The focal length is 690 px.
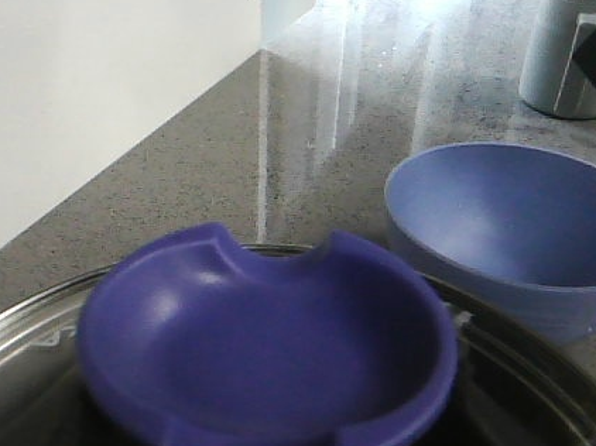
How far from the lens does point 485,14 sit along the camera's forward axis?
2.932 feet

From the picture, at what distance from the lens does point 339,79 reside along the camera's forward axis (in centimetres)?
70.0

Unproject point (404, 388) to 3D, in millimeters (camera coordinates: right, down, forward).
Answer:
(15, 23, 99)

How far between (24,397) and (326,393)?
92 millimetres

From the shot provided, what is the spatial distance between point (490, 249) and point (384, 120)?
0.21 meters

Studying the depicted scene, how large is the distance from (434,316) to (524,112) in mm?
593

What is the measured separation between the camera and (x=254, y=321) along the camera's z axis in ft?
0.37

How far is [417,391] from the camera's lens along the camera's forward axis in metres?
0.10

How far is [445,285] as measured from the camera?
0.19m

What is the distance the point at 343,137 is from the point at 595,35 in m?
0.30

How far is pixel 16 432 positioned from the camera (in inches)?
3.31

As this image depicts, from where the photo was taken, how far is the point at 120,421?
0.09 metres

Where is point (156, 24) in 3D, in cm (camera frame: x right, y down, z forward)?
(-11.3, -15.8, 54.9)

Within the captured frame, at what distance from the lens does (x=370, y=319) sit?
111mm

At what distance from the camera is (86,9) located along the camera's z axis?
1.509 feet

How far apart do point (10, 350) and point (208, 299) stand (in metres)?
0.07

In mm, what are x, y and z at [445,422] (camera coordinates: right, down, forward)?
(20, 28, 98)

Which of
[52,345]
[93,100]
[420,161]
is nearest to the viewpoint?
[52,345]

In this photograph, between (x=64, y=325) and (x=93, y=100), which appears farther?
(x=93, y=100)

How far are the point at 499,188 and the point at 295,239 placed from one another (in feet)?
0.44

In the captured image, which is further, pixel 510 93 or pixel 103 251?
pixel 510 93

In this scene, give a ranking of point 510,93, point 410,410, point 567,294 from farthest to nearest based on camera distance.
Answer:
point 510,93
point 567,294
point 410,410

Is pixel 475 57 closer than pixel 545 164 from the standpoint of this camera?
No
